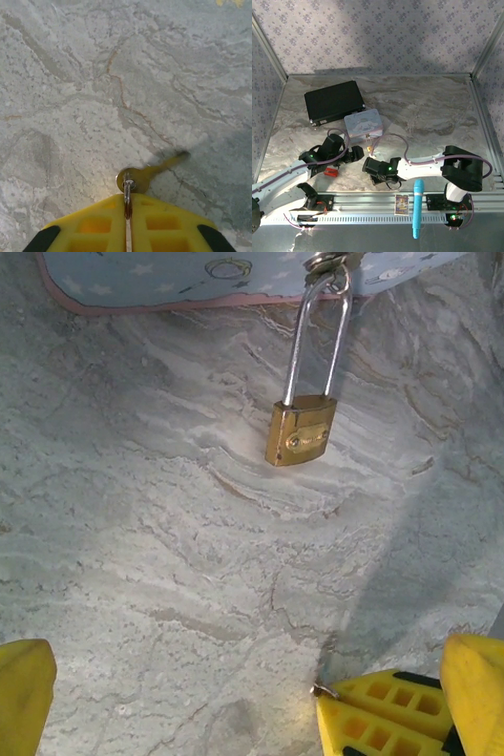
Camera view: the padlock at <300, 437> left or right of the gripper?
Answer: Right, as far as I can tell.
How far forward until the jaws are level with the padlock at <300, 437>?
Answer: Around 96 mm forward.
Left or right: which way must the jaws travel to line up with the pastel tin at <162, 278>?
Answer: Left.
